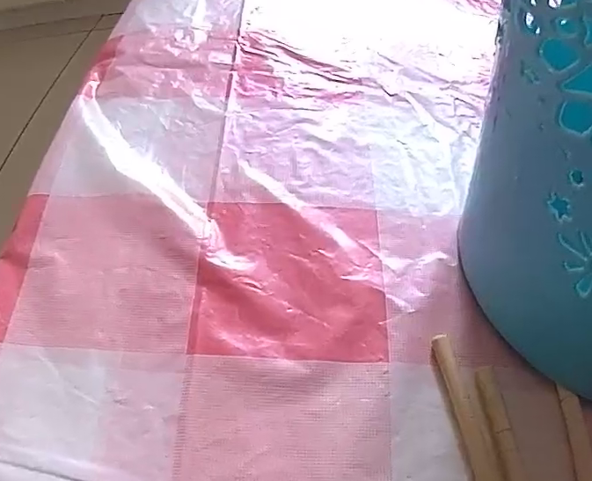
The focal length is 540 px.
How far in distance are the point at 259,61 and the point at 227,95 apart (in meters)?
0.029

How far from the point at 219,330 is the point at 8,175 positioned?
0.804m

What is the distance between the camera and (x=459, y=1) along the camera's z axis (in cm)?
28.1

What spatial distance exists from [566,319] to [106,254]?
13.0 centimetres

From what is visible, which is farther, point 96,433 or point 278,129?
point 278,129

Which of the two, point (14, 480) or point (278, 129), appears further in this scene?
point (278, 129)

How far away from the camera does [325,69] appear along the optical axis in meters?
0.225

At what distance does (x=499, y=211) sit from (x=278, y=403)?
0.074 metres

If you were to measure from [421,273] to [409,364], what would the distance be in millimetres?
31

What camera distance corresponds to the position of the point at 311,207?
0.571ft

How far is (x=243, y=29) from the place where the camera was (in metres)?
0.244

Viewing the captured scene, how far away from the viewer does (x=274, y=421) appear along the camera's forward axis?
0.128 m

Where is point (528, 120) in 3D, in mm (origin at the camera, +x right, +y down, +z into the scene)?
(48, -27, 105)

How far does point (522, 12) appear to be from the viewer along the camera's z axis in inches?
3.83

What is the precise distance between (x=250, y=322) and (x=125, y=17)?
0.194 metres

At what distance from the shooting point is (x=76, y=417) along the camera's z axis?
12.6 centimetres

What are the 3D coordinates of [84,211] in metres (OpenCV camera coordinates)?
(-0.069, -0.012, 0.169)

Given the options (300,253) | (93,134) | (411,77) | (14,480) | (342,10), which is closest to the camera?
(14,480)

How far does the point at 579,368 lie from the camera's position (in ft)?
0.411

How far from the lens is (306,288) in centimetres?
15.4

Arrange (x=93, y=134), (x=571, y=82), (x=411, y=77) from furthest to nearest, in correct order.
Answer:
1. (x=411, y=77)
2. (x=93, y=134)
3. (x=571, y=82)

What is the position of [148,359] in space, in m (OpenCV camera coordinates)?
(-0.039, 0.031, 0.138)

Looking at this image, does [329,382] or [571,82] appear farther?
[329,382]
